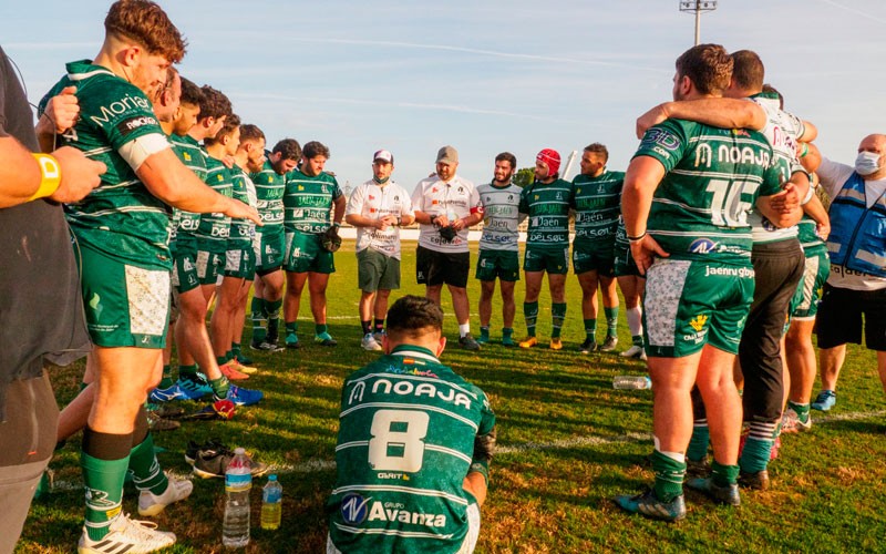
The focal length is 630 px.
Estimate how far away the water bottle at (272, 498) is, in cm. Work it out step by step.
Opposite edges: (273, 473), (269, 530)
Actual size ≈ 29.6 cm
Apparent size = √((273 − 269)² + (530 − 473)²) = 57 px
Distance from the camera = focal length × actual size ÷ apparent size = 630 × 29.6 ÷ 57 = 327.2 cm
